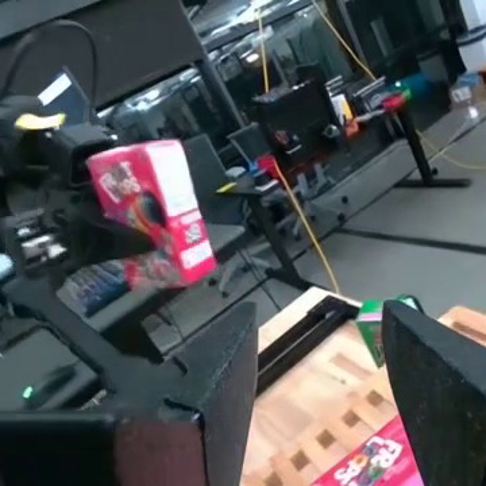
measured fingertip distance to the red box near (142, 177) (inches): 10.6
